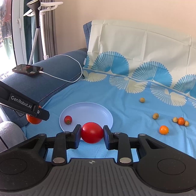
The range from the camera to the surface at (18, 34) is 80.0 centimeters.
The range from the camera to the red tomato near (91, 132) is 12.3 centimeters.
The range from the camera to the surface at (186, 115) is 44.9 centimeters.
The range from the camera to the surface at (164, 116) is 45.6 centimeters.
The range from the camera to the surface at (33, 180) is 3.5 centimeters.
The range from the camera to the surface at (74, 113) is 44.5 centimeters.
